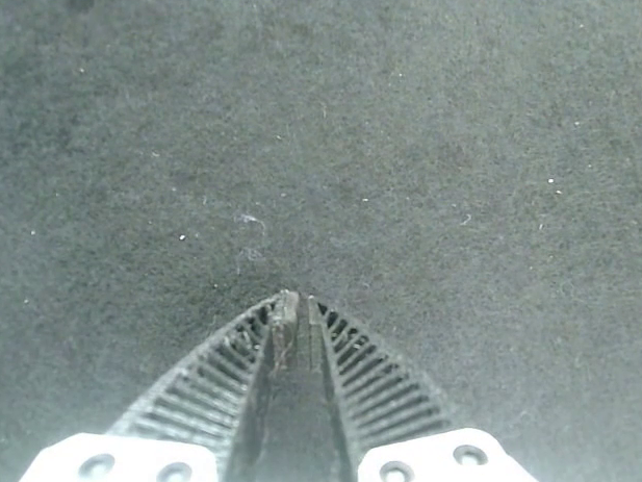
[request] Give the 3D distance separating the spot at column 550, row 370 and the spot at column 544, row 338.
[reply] 0.009 metres.
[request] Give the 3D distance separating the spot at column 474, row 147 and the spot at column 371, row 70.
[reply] 0.041 metres.
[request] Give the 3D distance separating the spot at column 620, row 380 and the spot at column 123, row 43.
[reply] 0.186 metres.
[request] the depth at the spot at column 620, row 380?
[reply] 0.140 metres.
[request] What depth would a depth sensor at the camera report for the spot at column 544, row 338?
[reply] 0.142 metres.
